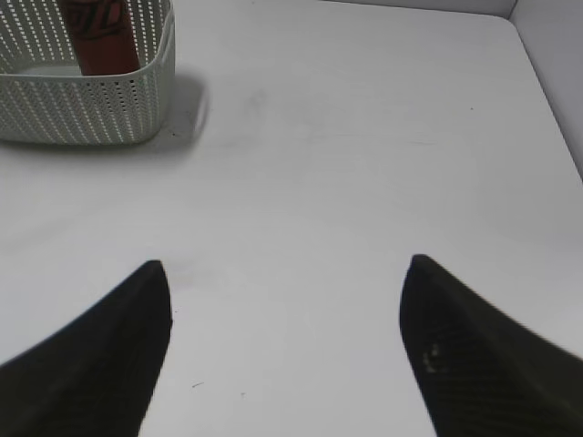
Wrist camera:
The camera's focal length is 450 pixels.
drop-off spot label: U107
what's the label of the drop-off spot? the drop-off spot is labelled U107.
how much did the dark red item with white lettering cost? i can't tell what it cost, since there's no price showing in the photo.
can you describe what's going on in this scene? it's a mostly empty white tabletop seen from above, with a light grey basket in the top left that has a dark red item with white lettering in it. two dark gripper fingers poke in from the bottom left and bottom right corners.
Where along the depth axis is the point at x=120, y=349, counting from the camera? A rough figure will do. 3 inches
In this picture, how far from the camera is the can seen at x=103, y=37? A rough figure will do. 15 inches
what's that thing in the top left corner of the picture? it's a light grey basket with a dotted, perforated-looking side, and it's partly cut off by the edge of the photo.
